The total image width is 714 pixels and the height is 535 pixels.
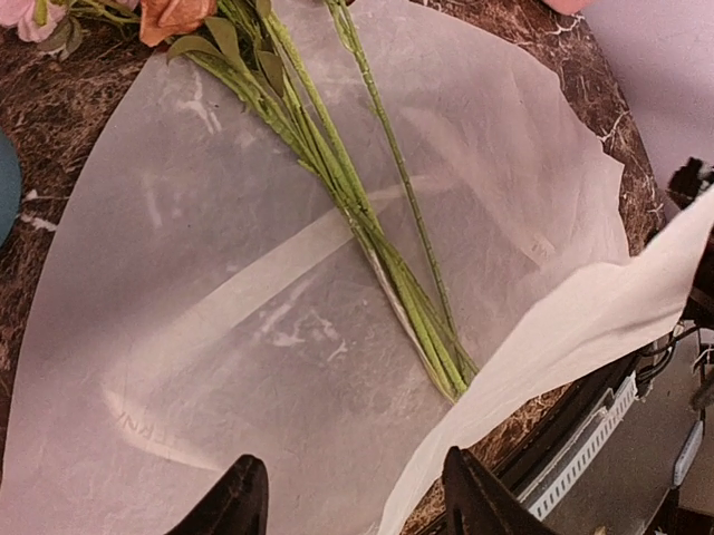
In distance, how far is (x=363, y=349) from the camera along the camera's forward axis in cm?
25.6

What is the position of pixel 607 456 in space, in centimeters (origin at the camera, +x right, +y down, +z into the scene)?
(33.8, 24.4, 37.6)

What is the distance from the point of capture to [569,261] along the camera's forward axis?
0.35 m

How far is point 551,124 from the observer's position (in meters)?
0.36

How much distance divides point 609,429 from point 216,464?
0.46 m

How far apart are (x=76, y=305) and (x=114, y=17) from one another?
179 millimetres

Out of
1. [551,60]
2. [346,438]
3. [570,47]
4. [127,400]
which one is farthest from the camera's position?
[570,47]

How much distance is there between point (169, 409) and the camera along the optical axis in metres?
0.20

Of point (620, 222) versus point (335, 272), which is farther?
point (620, 222)

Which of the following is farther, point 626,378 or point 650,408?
point 650,408

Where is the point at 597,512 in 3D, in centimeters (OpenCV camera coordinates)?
(34.1, 33.1, 36.9)

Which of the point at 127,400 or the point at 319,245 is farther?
the point at 319,245

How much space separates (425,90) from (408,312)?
18.5 cm

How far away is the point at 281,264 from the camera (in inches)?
9.36

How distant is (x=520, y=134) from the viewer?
1.114 feet

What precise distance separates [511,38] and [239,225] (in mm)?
372

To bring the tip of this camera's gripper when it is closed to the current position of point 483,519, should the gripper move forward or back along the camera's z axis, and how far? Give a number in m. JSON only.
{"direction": "back", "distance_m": 0.031}

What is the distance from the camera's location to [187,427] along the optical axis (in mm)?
206

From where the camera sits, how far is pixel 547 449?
328mm

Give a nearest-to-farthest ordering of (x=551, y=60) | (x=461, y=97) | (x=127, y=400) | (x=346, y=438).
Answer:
(x=127, y=400) < (x=346, y=438) < (x=461, y=97) < (x=551, y=60)

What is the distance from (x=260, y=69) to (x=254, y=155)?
0.06 meters

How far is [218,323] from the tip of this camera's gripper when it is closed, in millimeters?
152

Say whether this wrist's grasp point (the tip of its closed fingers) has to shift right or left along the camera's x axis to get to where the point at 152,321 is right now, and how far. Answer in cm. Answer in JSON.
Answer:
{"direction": "left", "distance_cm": 11.7}

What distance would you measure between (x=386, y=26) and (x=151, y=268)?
10.68 inches

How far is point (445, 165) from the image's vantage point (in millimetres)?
296

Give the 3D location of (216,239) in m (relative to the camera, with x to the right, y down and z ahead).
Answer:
(-0.079, -0.018, 0.223)

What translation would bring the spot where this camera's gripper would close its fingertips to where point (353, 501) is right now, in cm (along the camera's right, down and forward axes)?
(0.2, 11.5, 15.2)
